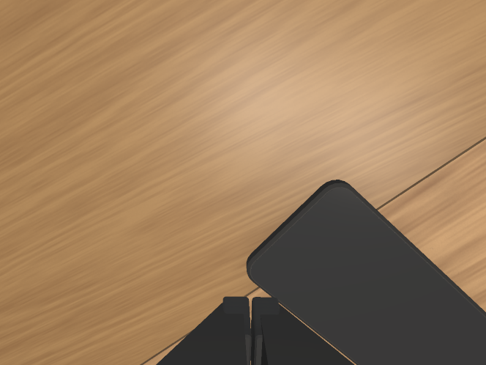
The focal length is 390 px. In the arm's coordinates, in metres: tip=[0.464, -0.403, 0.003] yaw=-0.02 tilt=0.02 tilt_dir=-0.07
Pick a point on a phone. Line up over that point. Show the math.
Phone: pixel (369, 289)
Where the gripper would land: (239, 212)
Error right in the image ≈ 0.068 m
Error up in the image ≈ -0.038 m
Image right, in the arm's axes = (cos(yaw), sin(yaw)) = (cos(-0.02), sin(-0.02)) = (1.000, -0.020)
Image up, in the arm's axes = (-sin(yaw), cos(yaw)) = (0.020, 1.000)
Move = error right × image right + error up × image up = 0.068 × (1.000, -0.020) + (-0.038) × (0.020, 1.000) = (0.067, -0.039) m
New position = tip + move = (0.464, -0.403) + (0.067, -0.039) = (0.531, -0.442) m
Distance to move = √(0.067² + (-0.039)²) = 0.078 m
Lined up already (within 0.02 m)? 0.078 ≥ 0.02, so no
